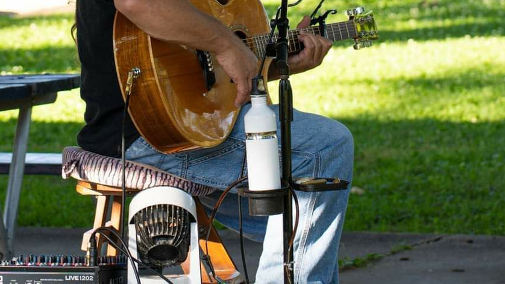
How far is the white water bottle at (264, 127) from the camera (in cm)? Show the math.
Edge pixels: (259, 77), (265, 191)
True size: about 33.6 cm
Size in pixels = sqrt((265 - 259)^2 + (191 - 77)^2) = 114 px
Focal length: about 1910 px
Distance = focal length * true size / size in pixels = 1910 * 33.6 / 114 = 562.9 cm
